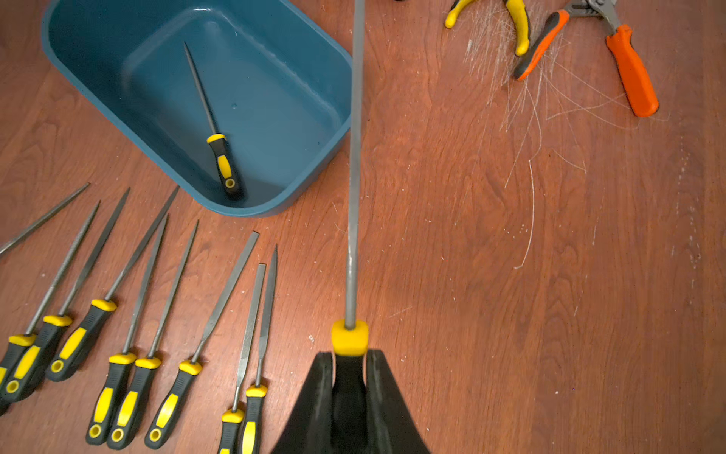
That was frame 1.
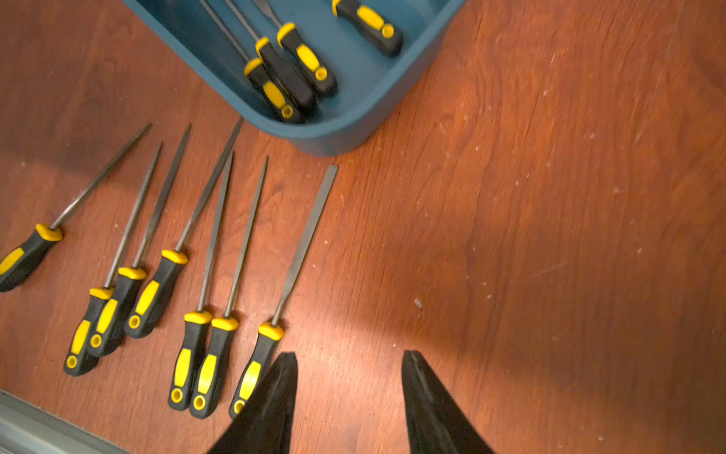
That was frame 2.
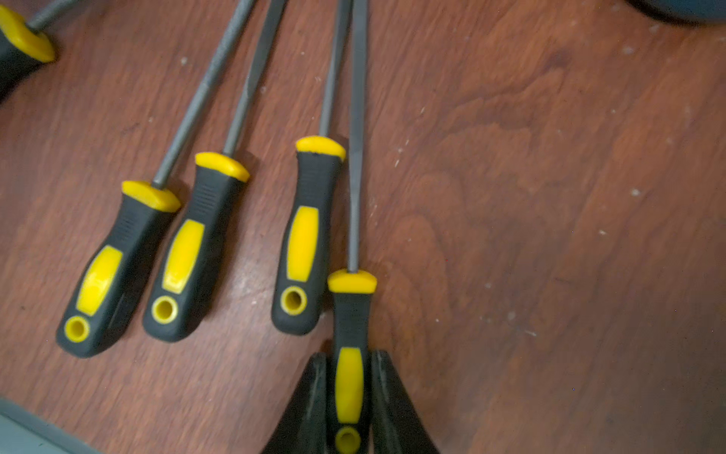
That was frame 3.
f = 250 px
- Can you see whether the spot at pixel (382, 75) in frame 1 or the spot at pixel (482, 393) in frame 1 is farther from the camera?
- The spot at pixel (382, 75) in frame 1.
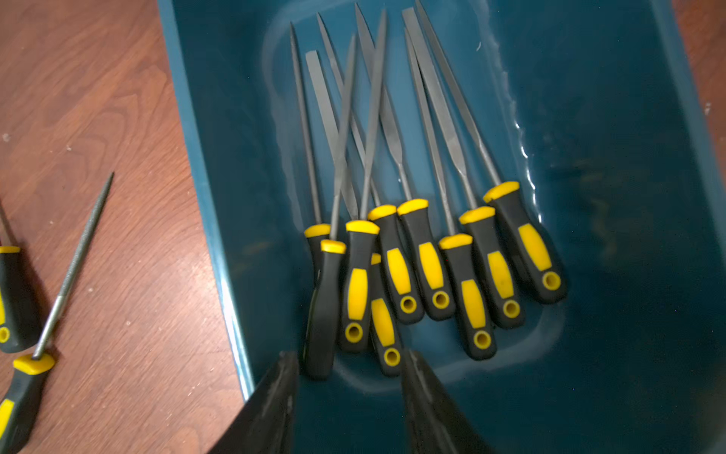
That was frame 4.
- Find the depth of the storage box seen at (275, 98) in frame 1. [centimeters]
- 26.9 cm.
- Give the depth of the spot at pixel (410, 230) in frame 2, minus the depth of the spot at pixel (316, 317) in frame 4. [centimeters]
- 6.3 cm.
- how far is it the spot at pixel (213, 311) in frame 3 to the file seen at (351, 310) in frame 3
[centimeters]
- 5.3 cm.
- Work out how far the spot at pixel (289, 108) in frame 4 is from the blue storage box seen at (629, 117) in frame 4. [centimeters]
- 15.4 cm.
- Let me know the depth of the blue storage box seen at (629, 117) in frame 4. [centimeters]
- 9.7 cm.
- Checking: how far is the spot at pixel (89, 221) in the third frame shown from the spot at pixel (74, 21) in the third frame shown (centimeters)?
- 6.9 cm.
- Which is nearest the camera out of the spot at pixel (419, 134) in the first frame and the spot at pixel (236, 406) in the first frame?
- The spot at pixel (236, 406) in the first frame.
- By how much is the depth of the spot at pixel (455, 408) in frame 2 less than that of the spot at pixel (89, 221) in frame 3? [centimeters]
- 2.8 cm.
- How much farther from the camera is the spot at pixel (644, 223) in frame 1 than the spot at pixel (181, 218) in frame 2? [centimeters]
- 9.6 cm.
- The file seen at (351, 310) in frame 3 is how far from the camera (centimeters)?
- 8.6 cm.
